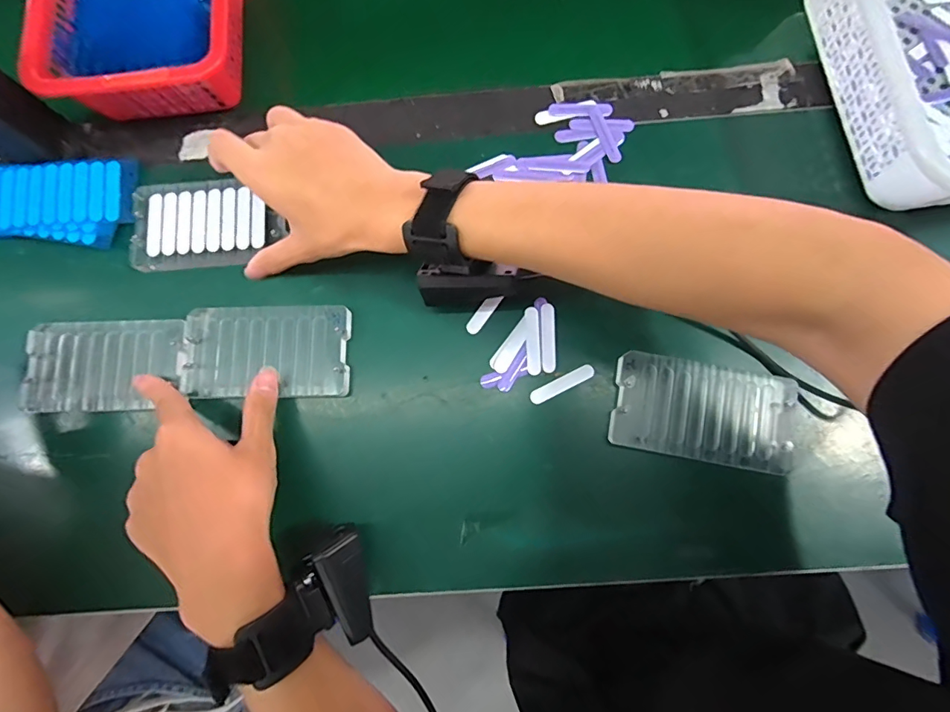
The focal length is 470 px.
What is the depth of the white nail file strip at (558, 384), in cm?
34.8
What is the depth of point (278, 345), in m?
0.35
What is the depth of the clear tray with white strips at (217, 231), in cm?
37.2
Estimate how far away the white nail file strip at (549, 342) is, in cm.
35.4
